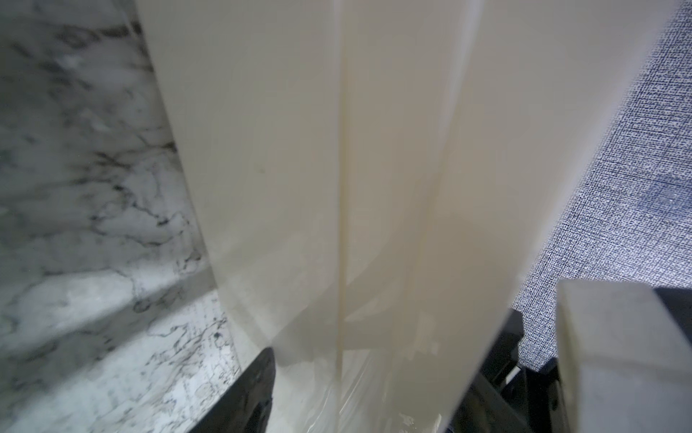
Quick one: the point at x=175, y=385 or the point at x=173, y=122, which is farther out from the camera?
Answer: The point at x=175, y=385
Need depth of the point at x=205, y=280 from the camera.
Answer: ~9.2 cm
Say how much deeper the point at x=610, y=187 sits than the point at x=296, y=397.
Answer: ~36.5 cm
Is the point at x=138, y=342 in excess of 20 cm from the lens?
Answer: No
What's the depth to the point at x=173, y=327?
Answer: ~8.7 cm
